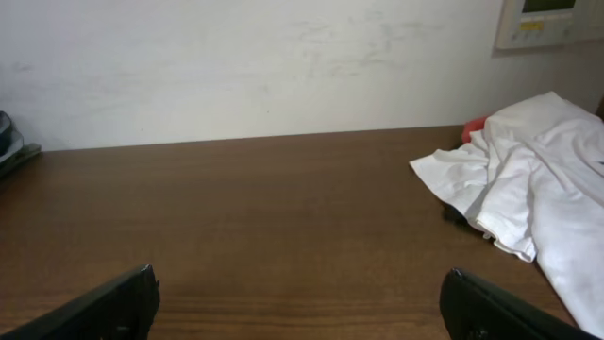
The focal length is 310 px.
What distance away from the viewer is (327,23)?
53.1 cm

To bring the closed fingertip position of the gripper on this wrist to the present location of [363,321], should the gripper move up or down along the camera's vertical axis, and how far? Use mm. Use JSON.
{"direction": "down", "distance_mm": 98}

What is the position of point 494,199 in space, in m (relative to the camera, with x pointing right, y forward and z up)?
(0.227, 0.355, -0.036)

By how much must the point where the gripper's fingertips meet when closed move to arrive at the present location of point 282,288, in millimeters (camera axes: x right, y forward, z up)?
(-16, 207, -83)

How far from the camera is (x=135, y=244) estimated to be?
0.376 meters

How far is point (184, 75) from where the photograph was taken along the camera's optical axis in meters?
0.578

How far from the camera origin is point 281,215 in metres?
0.405

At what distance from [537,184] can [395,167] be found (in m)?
0.183

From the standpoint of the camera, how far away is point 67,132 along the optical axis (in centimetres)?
63.8

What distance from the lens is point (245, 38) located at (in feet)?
1.787

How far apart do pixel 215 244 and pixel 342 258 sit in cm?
15.1

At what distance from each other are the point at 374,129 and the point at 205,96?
1.125 feet

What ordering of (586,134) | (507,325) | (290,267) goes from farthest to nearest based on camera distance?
(586,134), (290,267), (507,325)

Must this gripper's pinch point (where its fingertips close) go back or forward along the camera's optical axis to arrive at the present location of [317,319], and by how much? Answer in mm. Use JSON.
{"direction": "forward", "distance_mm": 175}

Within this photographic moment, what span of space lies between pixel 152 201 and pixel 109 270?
13.5cm

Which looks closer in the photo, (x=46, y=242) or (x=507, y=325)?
(x=507, y=325)

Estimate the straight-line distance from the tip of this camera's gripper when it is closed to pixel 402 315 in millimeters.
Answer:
216

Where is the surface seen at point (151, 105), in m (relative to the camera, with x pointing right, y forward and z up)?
(-0.294, 0.607, 0.126)

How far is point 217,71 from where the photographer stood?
57.3 centimetres

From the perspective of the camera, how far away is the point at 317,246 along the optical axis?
0.348 m

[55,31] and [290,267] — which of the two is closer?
[290,267]

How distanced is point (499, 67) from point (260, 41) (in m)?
0.442

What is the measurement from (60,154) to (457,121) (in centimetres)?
82.8

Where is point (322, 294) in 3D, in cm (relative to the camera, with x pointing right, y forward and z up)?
(2.2, 29.3, -12.0)

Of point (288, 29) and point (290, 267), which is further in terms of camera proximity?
point (288, 29)

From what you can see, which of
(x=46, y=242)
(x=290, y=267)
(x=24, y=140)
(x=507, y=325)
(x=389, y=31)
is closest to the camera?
(x=507, y=325)

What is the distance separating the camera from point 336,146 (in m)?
0.573
